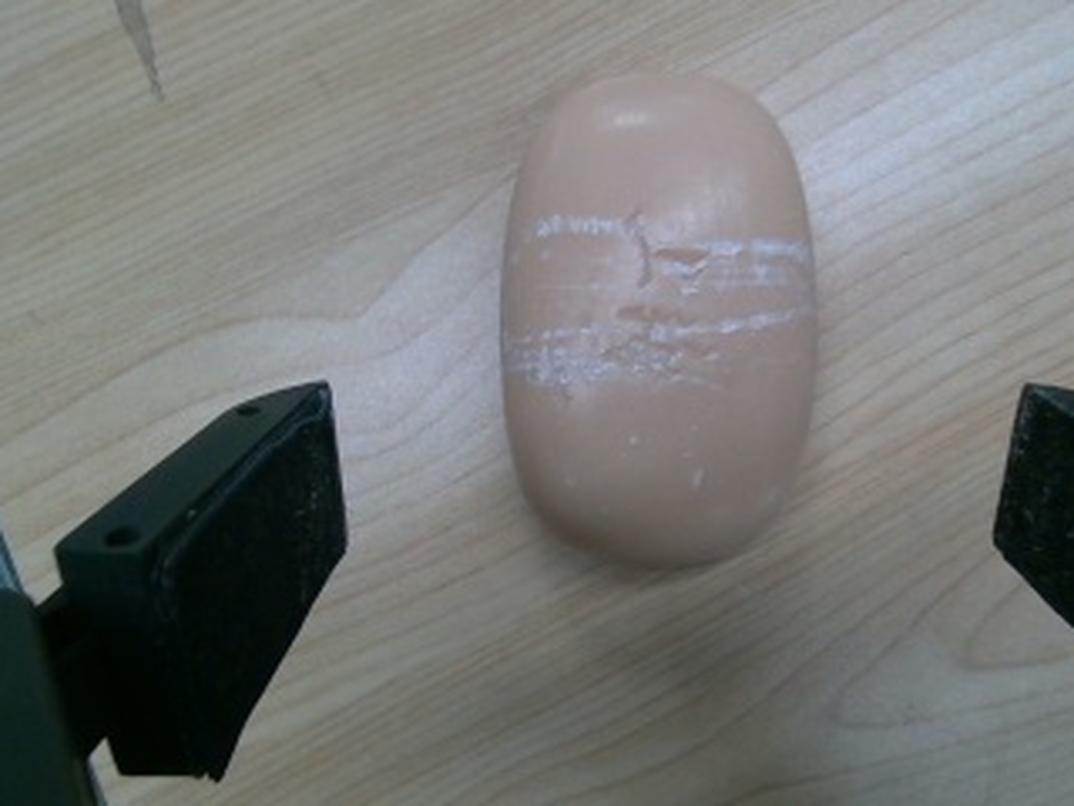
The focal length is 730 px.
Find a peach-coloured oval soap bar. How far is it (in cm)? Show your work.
Location: (656, 317)
Edges: (657, 75), (657, 565)
Apparent size = 565 - 75 = 490 px
Actual size ≈ 9.1 cm
Depth = focal length · actual size / apparent size = 730 · 9.1 / 490 = 13.6 cm
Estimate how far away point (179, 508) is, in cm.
6.7
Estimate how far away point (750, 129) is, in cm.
13.2
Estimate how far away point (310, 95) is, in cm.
16.1
